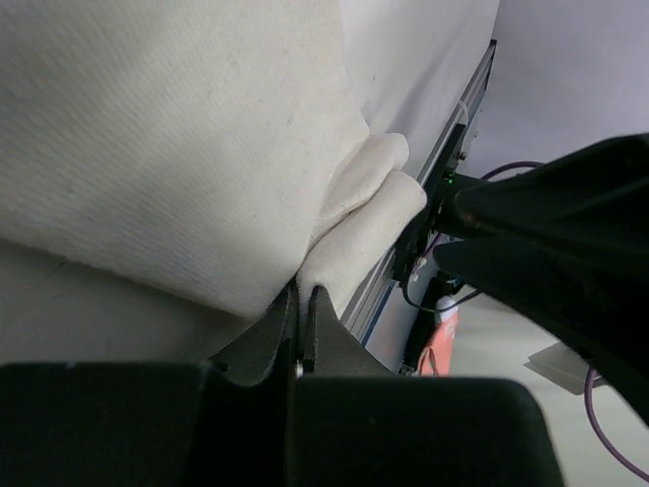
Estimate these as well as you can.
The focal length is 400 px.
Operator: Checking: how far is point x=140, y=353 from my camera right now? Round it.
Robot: The estimated depth of point x=140, y=353 from the camera is 4 inches.
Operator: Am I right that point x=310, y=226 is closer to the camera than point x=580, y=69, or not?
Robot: Yep
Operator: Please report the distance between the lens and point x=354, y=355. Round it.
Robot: The distance between the camera and point x=354, y=355 comes out to 3 inches.
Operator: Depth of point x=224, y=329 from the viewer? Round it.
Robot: The camera is separated from point x=224, y=329 by 5 inches.
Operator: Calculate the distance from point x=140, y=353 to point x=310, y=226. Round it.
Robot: Going straight from point x=140, y=353 to point x=310, y=226 covers 3 inches.
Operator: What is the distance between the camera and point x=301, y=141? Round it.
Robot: The camera sees point x=301, y=141 at a depth of 5 inches.
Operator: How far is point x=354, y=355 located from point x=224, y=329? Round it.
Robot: Straight-line distance, point x=354, y=355 to point x=224, y=329: 2 inches.
